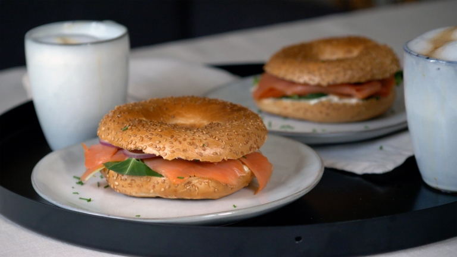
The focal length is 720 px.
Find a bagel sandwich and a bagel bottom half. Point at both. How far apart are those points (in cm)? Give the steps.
Bagel sandwich: pixel (179, 148), depth: about 45.2 cm
Bagel bottom half: pixel (171, 188), depth: about 46.0 cm
Gap across the image: about 2.7 cm
Depth gap = 46.0 - 45.2 = 0.8 cm
Total distance = sqrt(gap across the image^2 + depth gap^2) = sqrt(2.7^2 + 0.8^2) = 2.8 cm
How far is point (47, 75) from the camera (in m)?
0.533
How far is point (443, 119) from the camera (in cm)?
46.0
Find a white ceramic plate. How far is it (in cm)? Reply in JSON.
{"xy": [174, 210], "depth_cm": 45.4}
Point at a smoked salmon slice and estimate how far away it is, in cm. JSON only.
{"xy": [184, 167], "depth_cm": 46.5}
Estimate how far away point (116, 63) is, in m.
0.547
